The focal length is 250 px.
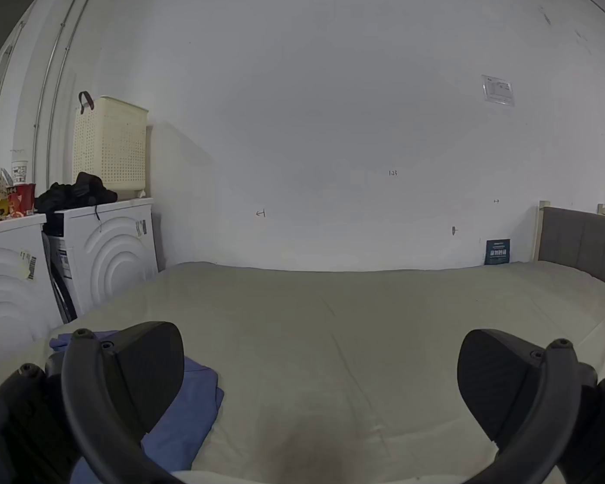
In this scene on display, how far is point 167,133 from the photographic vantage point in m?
1.181

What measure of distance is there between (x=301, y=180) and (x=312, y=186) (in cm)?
6.2

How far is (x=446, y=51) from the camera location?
0.879 m

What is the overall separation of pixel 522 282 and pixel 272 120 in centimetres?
138.6

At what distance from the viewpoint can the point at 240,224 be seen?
1.232 metres

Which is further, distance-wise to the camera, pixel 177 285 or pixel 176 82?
pixel 176 82

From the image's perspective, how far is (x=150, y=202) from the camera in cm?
113.9

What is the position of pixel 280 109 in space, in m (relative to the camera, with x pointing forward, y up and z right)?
(1.079, 0.640, -0.116)

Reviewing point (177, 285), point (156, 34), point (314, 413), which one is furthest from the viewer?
point (156, 34)

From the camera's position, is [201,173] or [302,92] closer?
[302,92]

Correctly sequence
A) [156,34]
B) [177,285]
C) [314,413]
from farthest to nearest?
[156,34] > [177,285] > [314,413]

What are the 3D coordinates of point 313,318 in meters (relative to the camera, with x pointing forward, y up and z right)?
(0.722, -0.230, 0.031)

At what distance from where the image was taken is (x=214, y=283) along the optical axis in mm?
977

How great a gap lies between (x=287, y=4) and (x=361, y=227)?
132.3 cm

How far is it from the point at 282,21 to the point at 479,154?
4.206ft

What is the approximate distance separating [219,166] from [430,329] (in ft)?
3.816

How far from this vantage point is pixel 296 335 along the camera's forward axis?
2.087ft

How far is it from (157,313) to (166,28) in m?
1.684

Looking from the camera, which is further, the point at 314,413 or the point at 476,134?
the point at 476,134

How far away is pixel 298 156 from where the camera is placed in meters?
1.119

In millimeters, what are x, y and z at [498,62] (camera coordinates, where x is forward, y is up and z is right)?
(831, 1002, 1117)

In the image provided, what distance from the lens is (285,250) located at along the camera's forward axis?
1.230m

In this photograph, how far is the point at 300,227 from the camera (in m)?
1.193
